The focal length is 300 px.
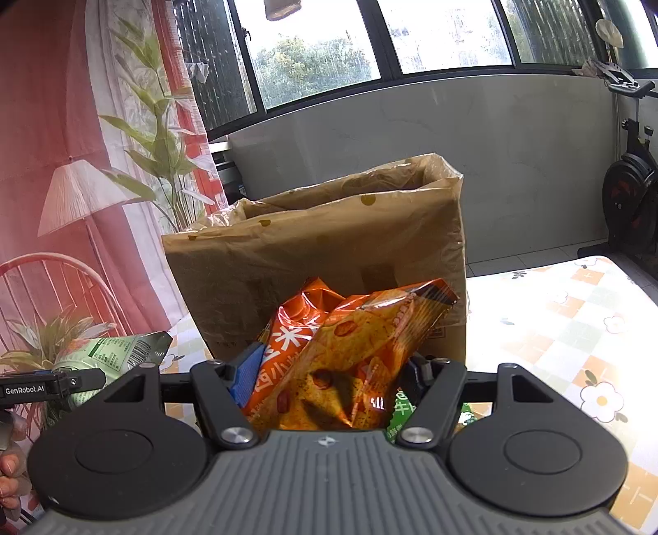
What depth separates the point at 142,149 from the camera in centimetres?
61.7

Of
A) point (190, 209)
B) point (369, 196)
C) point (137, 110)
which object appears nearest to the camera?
point (369, 196)

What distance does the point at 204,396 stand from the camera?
70 millimetres

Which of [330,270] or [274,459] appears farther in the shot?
[330,270]

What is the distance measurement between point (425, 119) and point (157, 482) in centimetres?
155.2

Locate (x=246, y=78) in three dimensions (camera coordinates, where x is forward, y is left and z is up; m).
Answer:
(1.482, 0.462, 1.120)

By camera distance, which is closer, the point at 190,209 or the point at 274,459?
the point at 274,459

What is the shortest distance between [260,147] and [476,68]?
1.24 m

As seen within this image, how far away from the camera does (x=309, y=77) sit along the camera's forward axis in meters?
1.41

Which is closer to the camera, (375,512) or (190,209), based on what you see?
(375,512)

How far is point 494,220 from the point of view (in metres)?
1.44

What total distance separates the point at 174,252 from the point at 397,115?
134.2 cm

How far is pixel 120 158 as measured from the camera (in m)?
0.55

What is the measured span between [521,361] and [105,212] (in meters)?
0.77

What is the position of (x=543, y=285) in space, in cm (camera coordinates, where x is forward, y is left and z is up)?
(41.1, -35.5, -2.2)

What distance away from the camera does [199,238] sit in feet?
0.92

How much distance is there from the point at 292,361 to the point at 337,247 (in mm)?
140

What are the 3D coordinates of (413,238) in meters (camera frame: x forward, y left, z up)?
(0.225, -0.066, 0.025)

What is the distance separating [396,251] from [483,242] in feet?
4.92

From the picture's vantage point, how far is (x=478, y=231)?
1.48 metres

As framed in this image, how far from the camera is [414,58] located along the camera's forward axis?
1284mm

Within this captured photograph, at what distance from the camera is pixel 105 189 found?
51.7 cm

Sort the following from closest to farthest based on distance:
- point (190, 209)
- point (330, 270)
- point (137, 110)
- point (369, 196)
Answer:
point (369, 196), point (330, 270), point (137, 110), point (190, 209)
